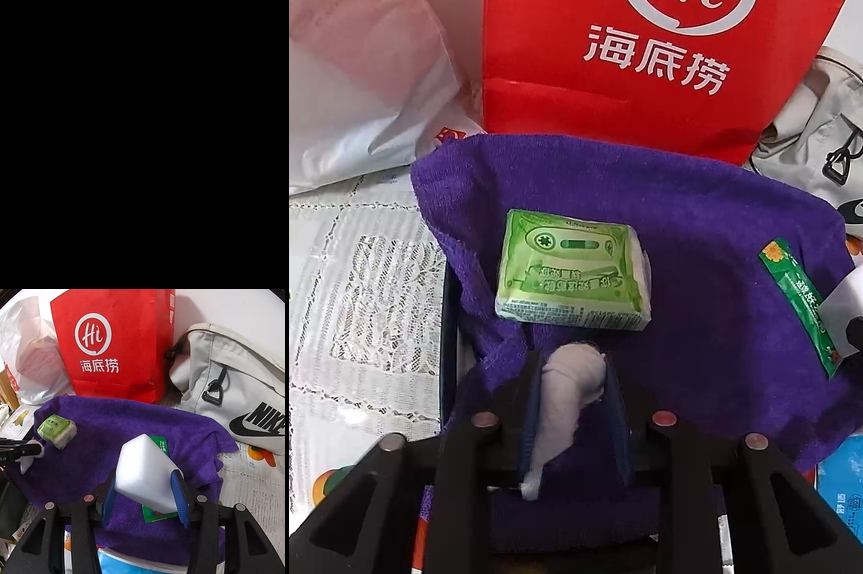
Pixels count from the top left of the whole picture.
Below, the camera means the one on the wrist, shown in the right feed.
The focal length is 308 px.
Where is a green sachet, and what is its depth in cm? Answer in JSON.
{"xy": [799, 303], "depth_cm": 19.2}
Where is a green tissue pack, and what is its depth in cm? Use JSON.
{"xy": [572, 273], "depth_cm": 13.6}
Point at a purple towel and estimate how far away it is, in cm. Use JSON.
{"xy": [701, 256], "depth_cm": 19.4}
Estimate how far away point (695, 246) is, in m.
0.197
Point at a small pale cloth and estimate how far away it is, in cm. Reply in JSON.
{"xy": [567, 406], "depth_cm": 9.8}
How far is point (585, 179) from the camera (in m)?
0.182
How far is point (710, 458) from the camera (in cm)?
6.2
